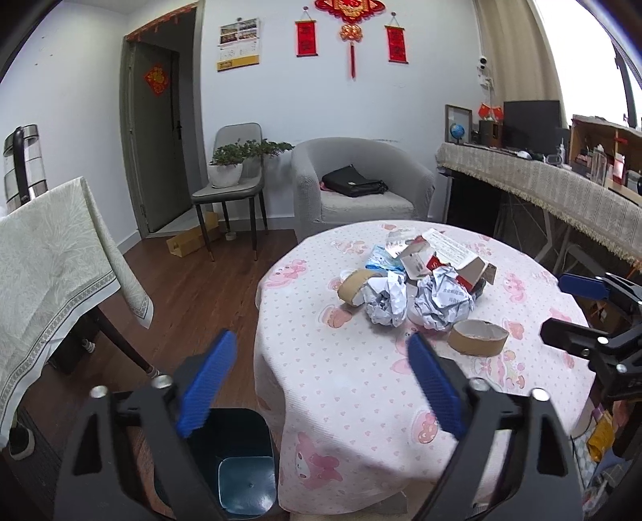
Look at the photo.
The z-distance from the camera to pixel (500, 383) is 159 mm.
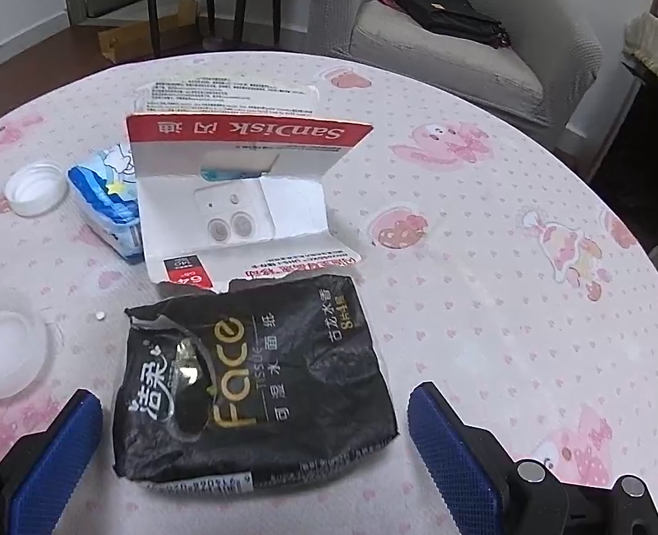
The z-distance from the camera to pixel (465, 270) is 171 mm.
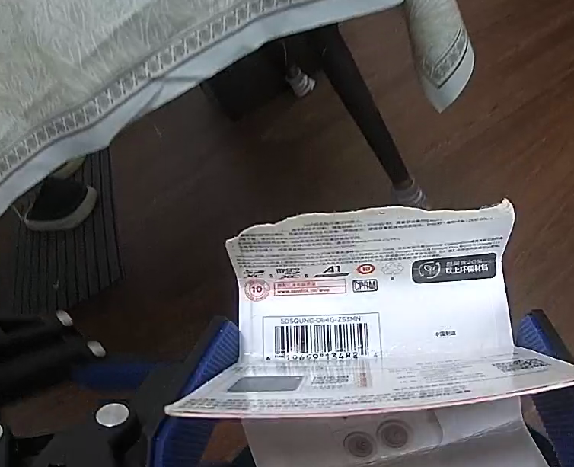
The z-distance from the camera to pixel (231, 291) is 837 mm.
